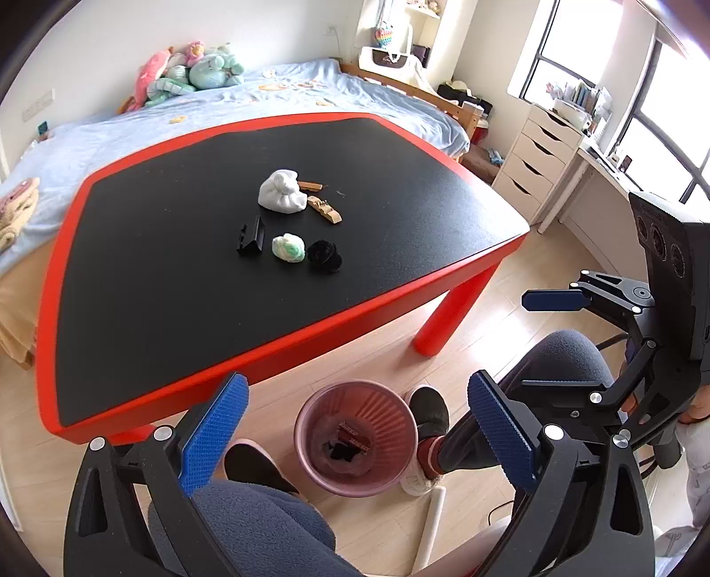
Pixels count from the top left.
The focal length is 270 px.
Prompt: I want to know how far the white wad at (282, 198) is from the camera. Spell it out.
Response: Eleven inches

Prompt: Give the pixel coordinates of a pink trash bin.
Response: (355, 437)

Prompt: Find a black wad and give the pixel.
Response: (325, 255)

Prompt: Would the green-white wad be farther from the viewpoint than the spot at (517, 92)?
Response: No

